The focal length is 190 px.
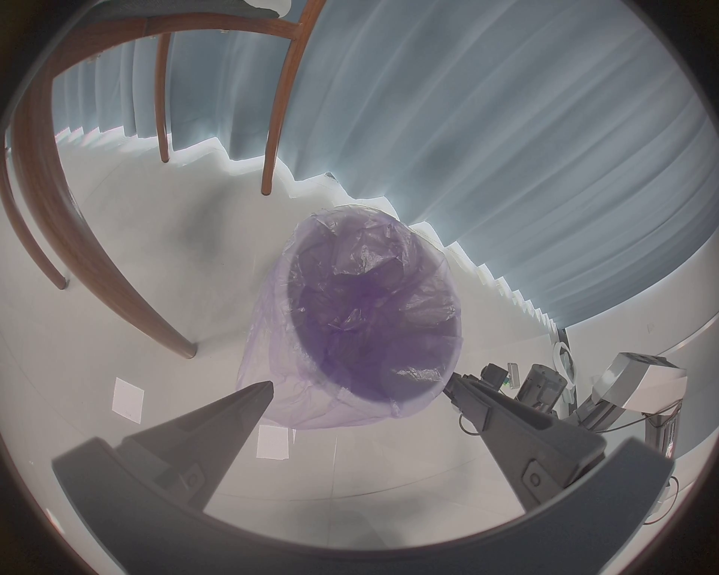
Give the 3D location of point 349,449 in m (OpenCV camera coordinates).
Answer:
(-0.021, 0.346, 0.346)

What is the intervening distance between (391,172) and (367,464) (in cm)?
76.3

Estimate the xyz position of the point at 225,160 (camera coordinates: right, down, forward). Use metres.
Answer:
(-0.414, -0.400, 0.454)

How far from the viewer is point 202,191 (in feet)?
1.279

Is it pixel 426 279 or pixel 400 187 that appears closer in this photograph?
pixel 426 279

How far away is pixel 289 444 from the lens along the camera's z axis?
1.011ft

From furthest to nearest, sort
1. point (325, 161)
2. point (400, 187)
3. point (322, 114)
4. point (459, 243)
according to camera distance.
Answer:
point (459, 243), point (400, 187), point (325, 161), point (322, 114)

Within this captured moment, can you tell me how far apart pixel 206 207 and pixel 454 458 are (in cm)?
95.7

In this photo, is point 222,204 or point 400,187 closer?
point 222,204

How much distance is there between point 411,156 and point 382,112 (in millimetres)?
148

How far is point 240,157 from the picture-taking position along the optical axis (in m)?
0.439

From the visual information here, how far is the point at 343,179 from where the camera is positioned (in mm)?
578

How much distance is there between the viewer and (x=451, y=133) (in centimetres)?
43.5

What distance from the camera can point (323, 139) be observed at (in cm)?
43.8

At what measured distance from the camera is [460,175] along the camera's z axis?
1.610ft

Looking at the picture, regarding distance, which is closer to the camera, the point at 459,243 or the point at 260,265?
the point at 260,265

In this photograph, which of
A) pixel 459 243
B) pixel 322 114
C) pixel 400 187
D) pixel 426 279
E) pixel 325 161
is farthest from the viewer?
pixel 459 243

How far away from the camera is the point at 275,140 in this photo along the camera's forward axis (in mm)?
338

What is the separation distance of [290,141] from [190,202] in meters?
0.315

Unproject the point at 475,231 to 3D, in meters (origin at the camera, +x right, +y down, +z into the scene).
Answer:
(0.491, -0.248, 0.726)

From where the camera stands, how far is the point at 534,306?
107.7 centimetres

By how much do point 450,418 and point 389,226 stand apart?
1.819ft

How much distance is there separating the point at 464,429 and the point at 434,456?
0.145 meters
